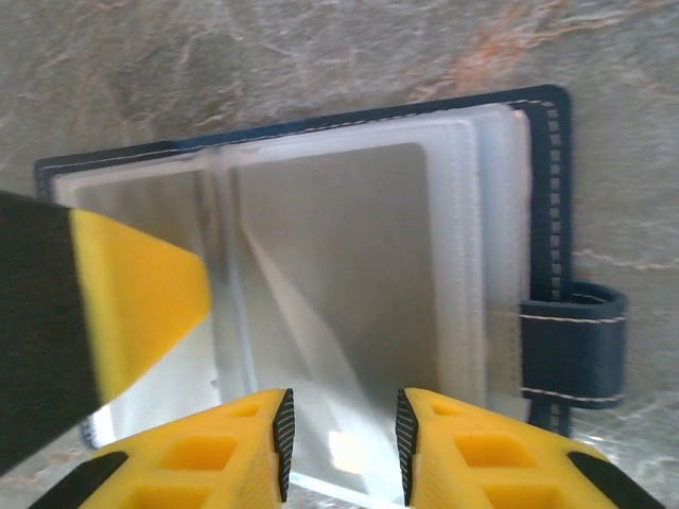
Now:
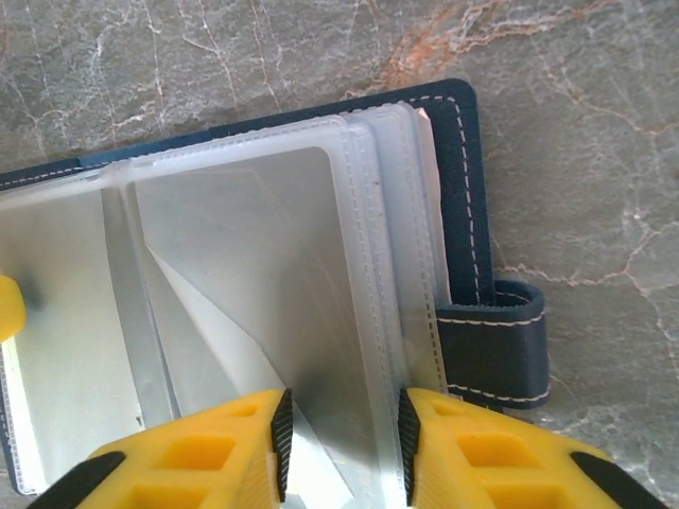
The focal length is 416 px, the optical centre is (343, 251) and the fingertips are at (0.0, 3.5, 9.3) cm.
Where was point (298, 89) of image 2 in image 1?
[370, 87]
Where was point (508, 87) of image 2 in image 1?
[575, 79]
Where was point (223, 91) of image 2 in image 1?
[298, 91]
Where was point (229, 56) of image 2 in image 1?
[305, 59]
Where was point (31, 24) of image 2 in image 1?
[125, 37]
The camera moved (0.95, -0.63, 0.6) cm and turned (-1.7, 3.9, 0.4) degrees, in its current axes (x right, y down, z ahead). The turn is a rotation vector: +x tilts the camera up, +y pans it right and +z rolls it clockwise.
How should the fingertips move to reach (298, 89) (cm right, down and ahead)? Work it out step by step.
Same point in image 1: (370, 87)
Lens distortion: small
Corrected for the turn = (370, 87) rotated by (1.7, -3.9, -0.4) degrees = (341, 73)
Parallax in x = 341 - 298 = 43 px
Pixels from centre = 341 - 343 = -2 px
Depth = (focal length * move right - pixels from centre * move ahead) / parallax = (416 * 0.95 - (-2) * 0.6) / 43 = (395.2 - (-1.2)) / 43 = 396.4 / 43 = 9.2 cm
Right of the camera = (x - centre x) * depth / focal length = (298 - 343) * 9.2 / 416 = -1.0 cm
Down from the camera = (y - centre y) * depth / focal length = (89 - 251) * 9.2 / 416 = -3.6 cm
Offset = (right, down, depth) - fingertips = (-1.0, -3.6, 9.2) - (0.0, 3.5, 9.3) = (-1.0, -7.1, -0.1) cm
If I closed now, would that point be between the fingertips? no
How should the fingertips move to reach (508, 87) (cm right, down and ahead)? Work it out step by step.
Same point in image 1: (575, 79)
Lens distortion: small
Corrected for the turn = (575, 79) rotated by (1.7, -3.9, -0.4) degrees = (541, 69)
Parallax in x = 541 - 508 = 33 px
Pixels from centre = 541 - 343 = 198 px
Depth = (focal length * move right - pixels from centre * move ahead) / parallax = (416 * 0.95 - 198 * 0.6) / 33 = (395.2 - 118.8) / 33 = 276.4 / 33 = 8.4 cm
Right of the camera = (x - centre x) * depth / focal length = (508 - 343) * 8.4 / 416 = 3.3 cm
Down from the camera = (y - centre y) * depth / focal length = (87 - 251) * 8.4 / 416 = -3.3 cm
Offset = (right, down, depth) - fingertips = (3.3, -3.3, 8.4) - (0.0, 3.5, 9.3) = (3.3, -6.8, -0.9) cm
If I closed now, would that point be between the fingertips? no
